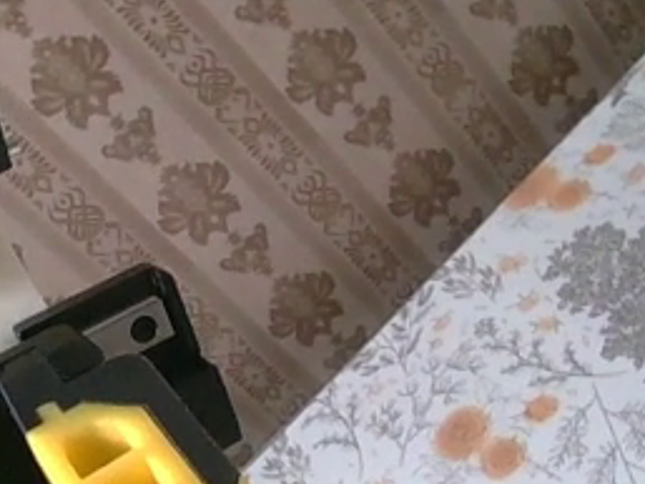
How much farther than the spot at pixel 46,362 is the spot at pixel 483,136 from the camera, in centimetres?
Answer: 67.9
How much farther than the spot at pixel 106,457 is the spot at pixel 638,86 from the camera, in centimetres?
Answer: 61.8
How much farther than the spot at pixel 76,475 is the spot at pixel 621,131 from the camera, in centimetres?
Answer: 60.4
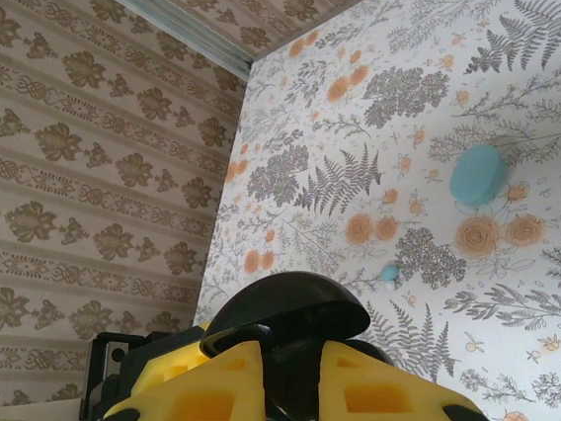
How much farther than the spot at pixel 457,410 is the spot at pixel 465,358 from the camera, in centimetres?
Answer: 28.7
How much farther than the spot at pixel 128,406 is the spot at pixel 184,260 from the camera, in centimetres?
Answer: 73.4
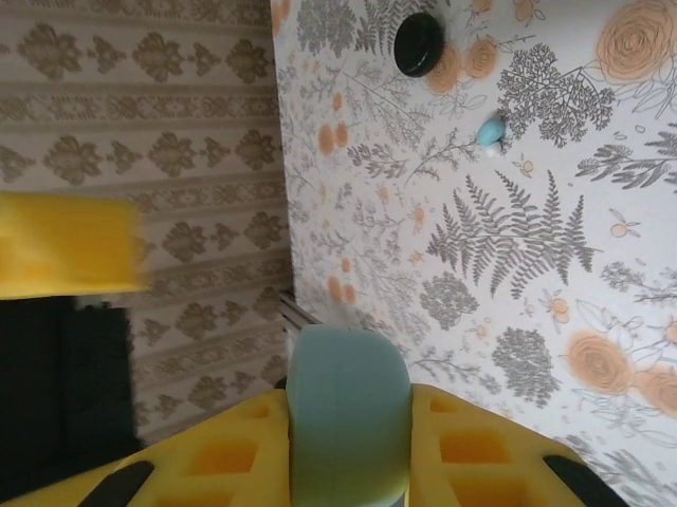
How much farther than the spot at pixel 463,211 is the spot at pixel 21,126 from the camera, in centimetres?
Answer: 19.8
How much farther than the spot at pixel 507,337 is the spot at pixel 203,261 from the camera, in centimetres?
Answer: 37.3
